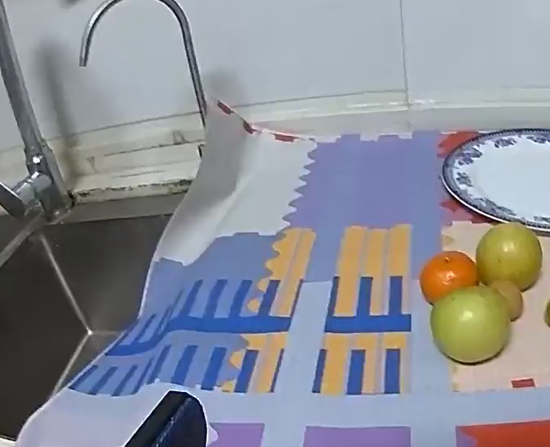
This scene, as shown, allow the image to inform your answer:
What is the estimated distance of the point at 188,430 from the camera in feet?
0.332

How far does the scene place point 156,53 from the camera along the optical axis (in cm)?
63.0

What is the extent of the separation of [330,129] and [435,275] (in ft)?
1.064

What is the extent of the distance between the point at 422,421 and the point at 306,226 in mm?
243

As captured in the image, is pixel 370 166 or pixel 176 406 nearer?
pixel 176 406

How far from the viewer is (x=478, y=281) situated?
32.8 centimetres

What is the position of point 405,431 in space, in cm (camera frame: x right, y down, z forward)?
(7.0, 11.8, 26.2)

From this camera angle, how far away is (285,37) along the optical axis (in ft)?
1.904

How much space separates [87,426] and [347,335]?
20.2 cm

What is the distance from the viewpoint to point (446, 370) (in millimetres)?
292

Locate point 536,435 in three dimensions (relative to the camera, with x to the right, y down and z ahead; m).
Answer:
(0.139, 0.119, 0.233)

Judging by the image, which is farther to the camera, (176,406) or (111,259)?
(111,259)

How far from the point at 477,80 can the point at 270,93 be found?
0.255 meters

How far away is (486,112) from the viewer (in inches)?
21.72

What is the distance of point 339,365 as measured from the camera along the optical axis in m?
0.318

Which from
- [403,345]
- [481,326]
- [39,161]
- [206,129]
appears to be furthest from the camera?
[39,161]

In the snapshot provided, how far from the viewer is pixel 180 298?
425 mm

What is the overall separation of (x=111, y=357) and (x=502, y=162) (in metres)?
0.435

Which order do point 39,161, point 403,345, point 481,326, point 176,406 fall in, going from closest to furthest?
1. point 176,406
2. point 481,326
3. point 403,345
4. point 39,161

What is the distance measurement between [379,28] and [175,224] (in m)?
0.316

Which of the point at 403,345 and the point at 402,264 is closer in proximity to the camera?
the point at 403,345

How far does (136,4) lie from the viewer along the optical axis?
599 mm

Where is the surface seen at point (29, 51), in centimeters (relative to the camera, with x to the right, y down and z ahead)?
(-38.8, -25.5, 67.2)
